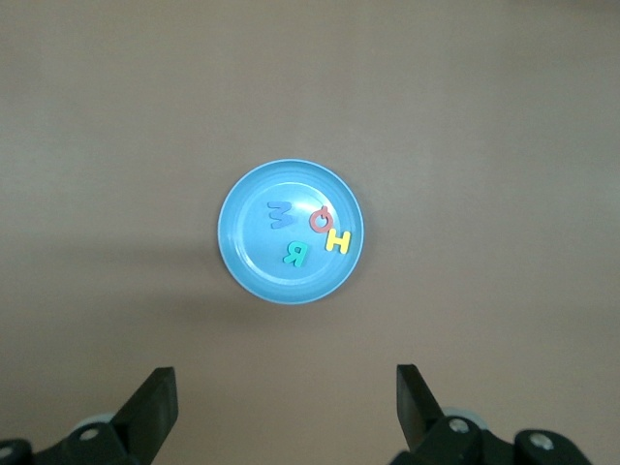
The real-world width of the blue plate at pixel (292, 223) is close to 19.8 cm.
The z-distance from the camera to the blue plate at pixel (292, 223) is 52.8 cm.
